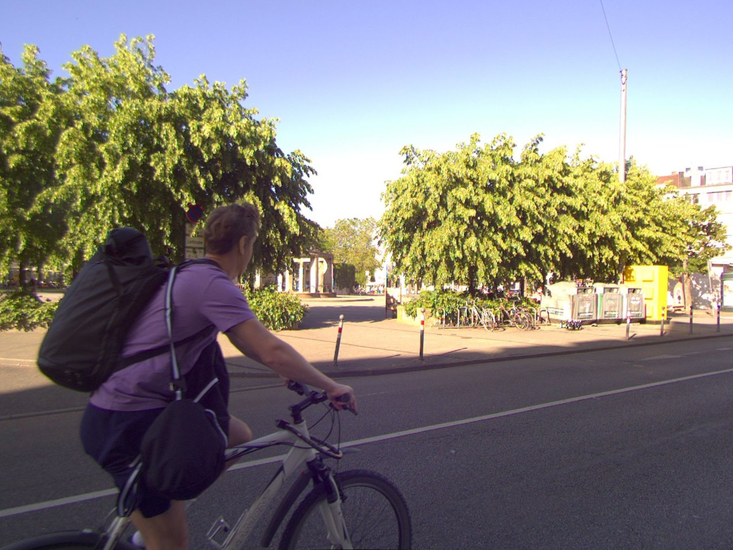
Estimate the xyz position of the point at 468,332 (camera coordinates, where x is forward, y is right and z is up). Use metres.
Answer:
(13.84, 3.14, -1.68)

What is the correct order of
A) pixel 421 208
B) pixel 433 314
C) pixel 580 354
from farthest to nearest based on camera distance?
pixel 421 208
pixel 433 314
pixel 580 354

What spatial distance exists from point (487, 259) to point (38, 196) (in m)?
13.5

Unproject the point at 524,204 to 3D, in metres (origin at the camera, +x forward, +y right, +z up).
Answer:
(15.97, 5.58, 2.37)

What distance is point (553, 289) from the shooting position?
17553mm

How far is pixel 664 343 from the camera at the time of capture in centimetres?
1285

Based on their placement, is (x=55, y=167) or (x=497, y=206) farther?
(x=497, y=206)

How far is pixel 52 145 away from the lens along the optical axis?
37.7ft

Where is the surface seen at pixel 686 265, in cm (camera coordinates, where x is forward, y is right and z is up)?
(3116, 2195, 60)

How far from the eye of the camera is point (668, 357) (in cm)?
992

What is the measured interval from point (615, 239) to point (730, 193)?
215ft

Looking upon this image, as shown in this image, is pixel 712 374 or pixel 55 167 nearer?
pixel 712 374

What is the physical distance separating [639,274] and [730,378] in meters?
14.0

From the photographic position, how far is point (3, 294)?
113 centimetres

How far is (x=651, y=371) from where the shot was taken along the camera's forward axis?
8.19m

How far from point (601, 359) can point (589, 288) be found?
28.2 feet

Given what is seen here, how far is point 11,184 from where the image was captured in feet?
37.8

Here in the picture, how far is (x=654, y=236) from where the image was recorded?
20.5 metres

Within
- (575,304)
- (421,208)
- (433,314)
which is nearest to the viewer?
(433,314)

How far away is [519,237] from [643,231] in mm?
6530

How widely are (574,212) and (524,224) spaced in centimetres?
383

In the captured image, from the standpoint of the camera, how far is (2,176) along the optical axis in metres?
11.6

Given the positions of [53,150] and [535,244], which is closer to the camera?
[53,150]
